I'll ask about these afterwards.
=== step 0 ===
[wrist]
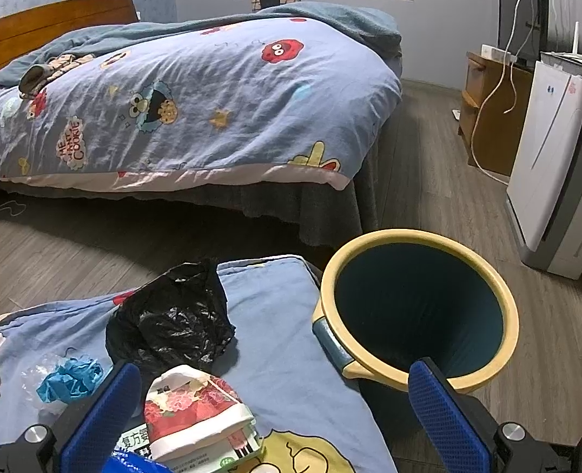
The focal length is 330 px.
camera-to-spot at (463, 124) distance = 149.4 cm
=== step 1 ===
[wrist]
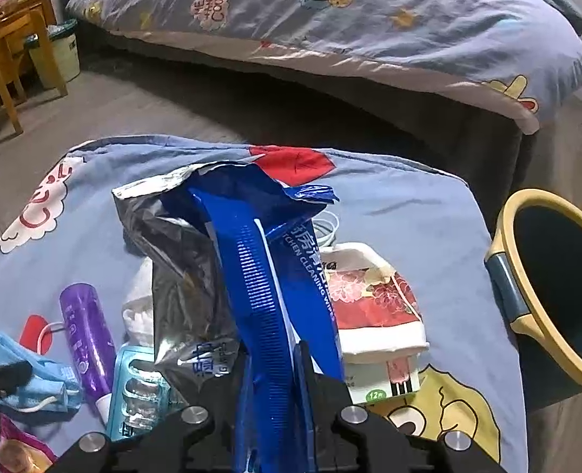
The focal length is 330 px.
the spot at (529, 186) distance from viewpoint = 51.8 cm
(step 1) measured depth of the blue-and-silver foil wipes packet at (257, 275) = 11.1 cm
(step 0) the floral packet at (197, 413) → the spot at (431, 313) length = 41.3 cm
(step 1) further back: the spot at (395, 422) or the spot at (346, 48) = the spot at (346, 48)
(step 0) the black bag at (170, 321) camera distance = 32.1 cm
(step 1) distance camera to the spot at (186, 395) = 11.8 cm
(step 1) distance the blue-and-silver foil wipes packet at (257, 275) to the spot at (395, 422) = 16.1 cm
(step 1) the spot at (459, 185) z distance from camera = 36.3 cm
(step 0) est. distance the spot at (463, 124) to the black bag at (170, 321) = 169.6 cm
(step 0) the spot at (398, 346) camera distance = 54.5 cm
